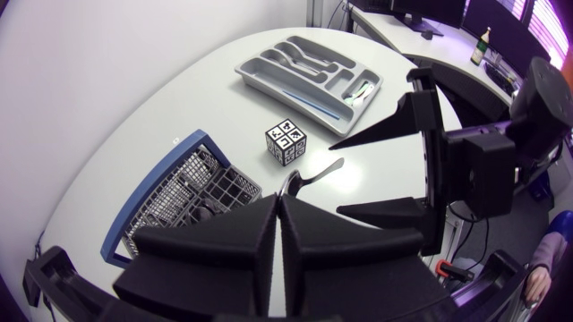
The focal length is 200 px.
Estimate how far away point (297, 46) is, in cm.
67.1
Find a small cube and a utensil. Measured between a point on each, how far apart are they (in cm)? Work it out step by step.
Small cube: pixel (285, 135), depth ≈ 40.1 cm
Utensil: pixel (359, 101), depth ≈ 51.2 cm
Difference in the image plane ≈ 23.0 cm
Depth difference = 51.2 - 40.1 = 11.1 cm
Total distance = √(difference in the image plane² + depth difference²) = √(23.0² + 11.1²) = 25.5 cm
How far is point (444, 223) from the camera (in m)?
0.117
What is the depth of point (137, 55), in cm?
49.3
